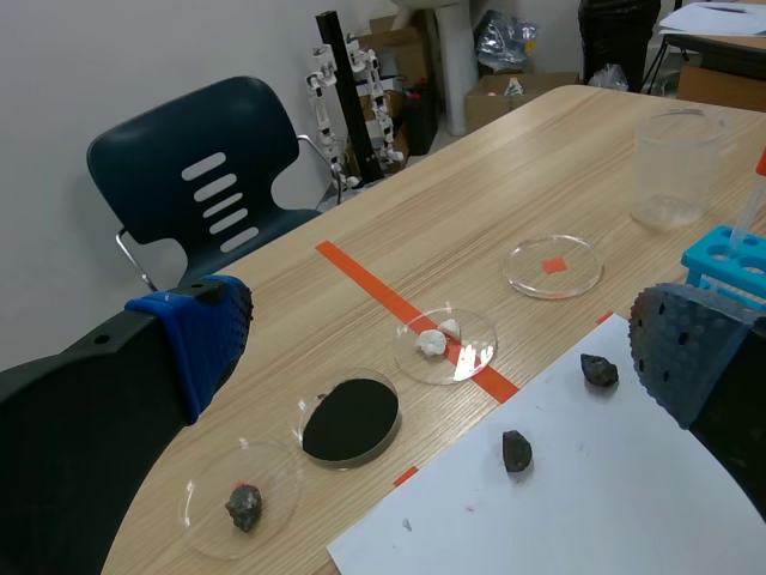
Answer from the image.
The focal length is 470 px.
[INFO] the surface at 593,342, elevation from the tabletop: 0.0 cm
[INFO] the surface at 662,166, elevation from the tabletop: 7.1 cm
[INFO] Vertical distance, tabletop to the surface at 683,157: 8.0 cm
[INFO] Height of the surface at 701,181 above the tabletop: 5.0 cm
